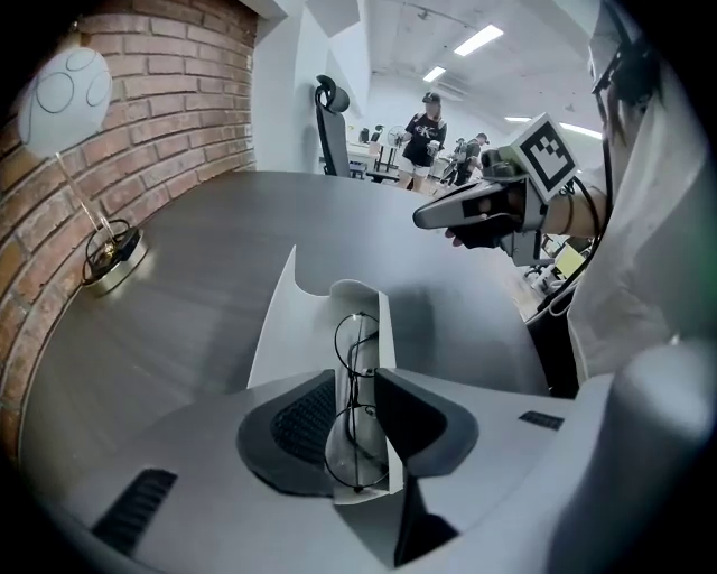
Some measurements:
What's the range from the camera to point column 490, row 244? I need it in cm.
18.1 centimetres
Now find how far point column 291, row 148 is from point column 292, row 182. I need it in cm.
37.1 centimetres
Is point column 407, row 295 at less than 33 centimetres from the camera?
Yep
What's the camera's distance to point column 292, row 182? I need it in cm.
41.9 centimetres
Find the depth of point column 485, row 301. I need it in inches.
8.8 inches
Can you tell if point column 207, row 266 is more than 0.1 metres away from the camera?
Yep
